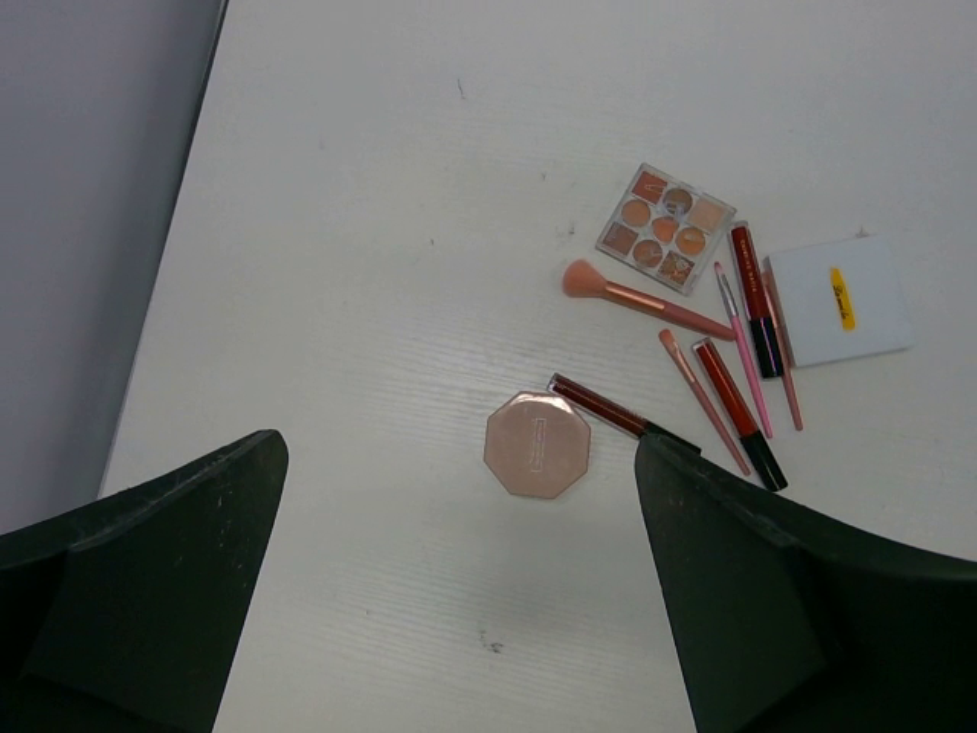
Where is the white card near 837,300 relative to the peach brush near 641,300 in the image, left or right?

Right

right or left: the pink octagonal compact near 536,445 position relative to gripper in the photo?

Right

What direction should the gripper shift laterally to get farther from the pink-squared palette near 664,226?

Left

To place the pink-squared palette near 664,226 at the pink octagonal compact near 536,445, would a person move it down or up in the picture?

Down

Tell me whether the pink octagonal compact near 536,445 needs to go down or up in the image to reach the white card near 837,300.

Up

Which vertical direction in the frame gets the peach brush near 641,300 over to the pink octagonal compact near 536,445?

Down

